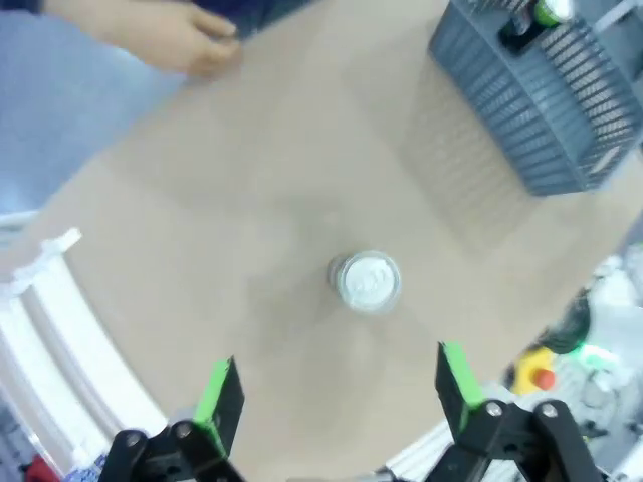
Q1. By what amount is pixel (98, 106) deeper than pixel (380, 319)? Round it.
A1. about 64 cm

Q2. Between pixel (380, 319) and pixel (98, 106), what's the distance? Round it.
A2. about 131 cm

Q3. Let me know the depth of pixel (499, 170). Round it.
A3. about 47 cm

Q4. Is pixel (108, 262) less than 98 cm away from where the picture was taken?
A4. yes

